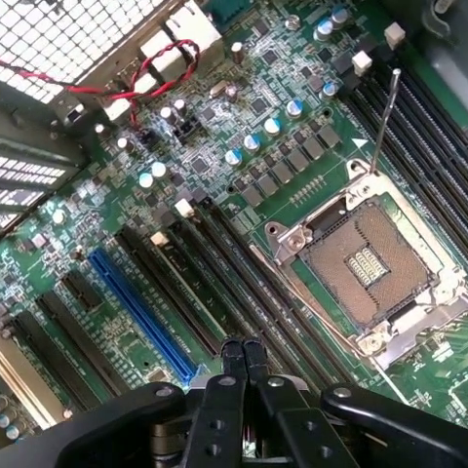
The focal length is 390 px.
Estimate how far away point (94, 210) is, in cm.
22.4
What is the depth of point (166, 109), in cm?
20.5
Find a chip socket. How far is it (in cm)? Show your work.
Position in the image: (372, 272)
Edges: (335, 225), (401, 307)
Size in pixels = sqrt((401 - 335)**2 + (307 - 225)**2) = 105 px
Physical size ~ 5.7 cm
Distance from the camera = focal length * physical size / size in pixels = 390 * 5.7 / 105 = 21.2 cm
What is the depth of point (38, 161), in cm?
17.8
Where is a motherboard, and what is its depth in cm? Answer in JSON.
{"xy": [238, 214], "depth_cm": 21.7}
